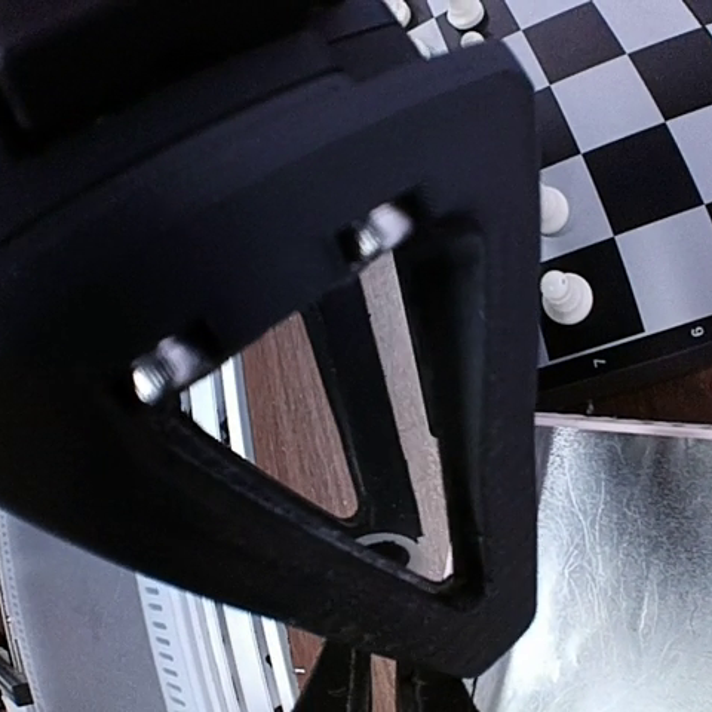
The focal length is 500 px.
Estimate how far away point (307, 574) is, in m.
0.05
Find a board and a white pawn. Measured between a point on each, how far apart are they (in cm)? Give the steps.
Board: at (690, 114), depth ≈ 12.9 cm
White pawn: at (565, 292), depth ≈ 14.7 cm
Offset across the image ≈ 7.3 cm
Depth offset = 14.7 - 12.9 = 1.8 cm
Total distance = √(offset across the image² + depth offset²) = √(7.3² + 1.8²) = 7.5 cm
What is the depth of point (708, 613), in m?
0.12
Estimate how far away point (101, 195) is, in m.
0.03
